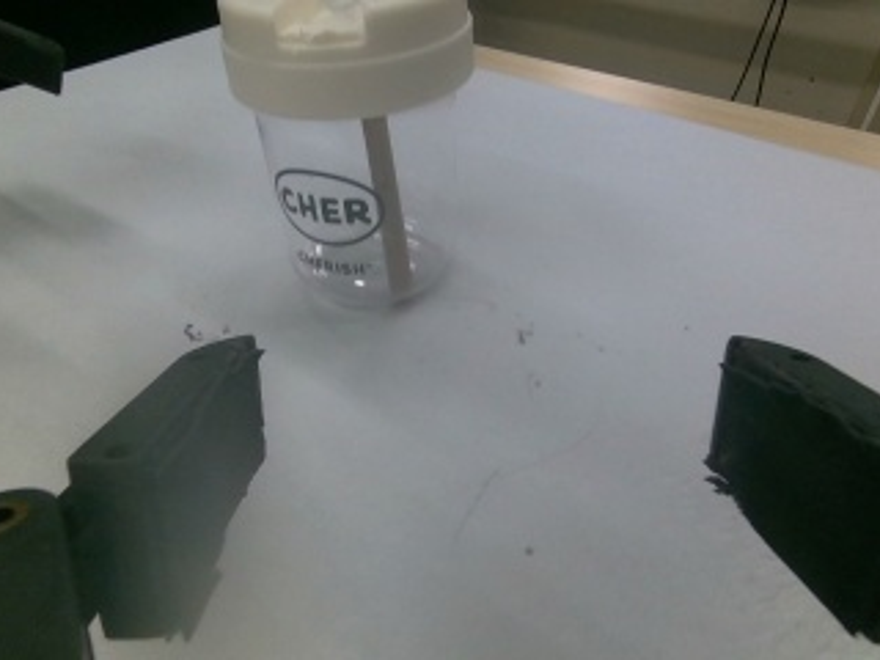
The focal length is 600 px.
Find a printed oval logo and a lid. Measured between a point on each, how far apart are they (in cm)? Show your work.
Printed oval logo: pixel (331, 207), depth ≈ 20.5 cm
Lid: pixel (325, 59), depth ≈ 16.8 cm
Difference across the image ≈ 3.5 cm
Depth difference = 20.5 - 16.8 = 3.7 cm
Total distance = √(difference across the image² + depth difference²) = √(3.5² + 3.7²) = 5.1 cm
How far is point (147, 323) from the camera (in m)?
0.24
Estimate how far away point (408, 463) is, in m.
0.19
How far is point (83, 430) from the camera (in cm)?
20.4
